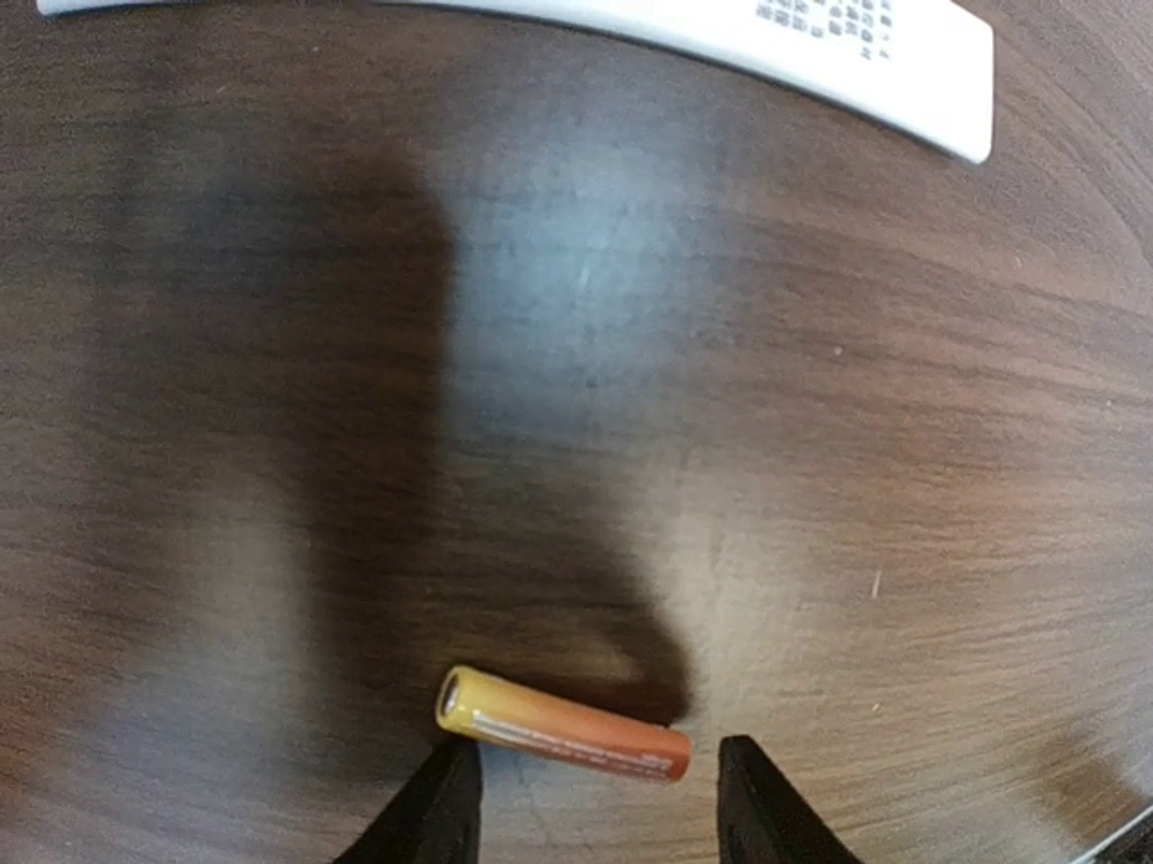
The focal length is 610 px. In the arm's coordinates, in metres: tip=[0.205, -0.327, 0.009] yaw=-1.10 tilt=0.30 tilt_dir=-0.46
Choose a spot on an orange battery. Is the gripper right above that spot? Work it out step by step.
Orange battery: at (481, 706)
Where the gripper would land: (598, 764)
Offset right in the picture ≈ -0.019 m
Offset up in the picture ≈ 0.016 m
Picture right, in the arm's axes = (cos(yaw), sin(yaw)) = (cos(-1.10), sin(-1.10)) = (0.454, -0.891)
Picture up, in the arm's axes = (-sin(yaw), cos(yaw)) = (0.891, 0.454)
Move = offset right * picture right + offset up * picture up = -0.019 * (0.454, -0.891) + 0.016 * (0.891, 0.454) = (0.006, 0.024) m
Goal = tip + move = (0.205, -0.327) + (0.006, 0.024) = (0.211, -0.303) m
Length of the move = sqrt(0.006^2 + 0.024^2) = 0.025 m
Lined up (within 0.02 m)? 0.025 >= 0.02, so no
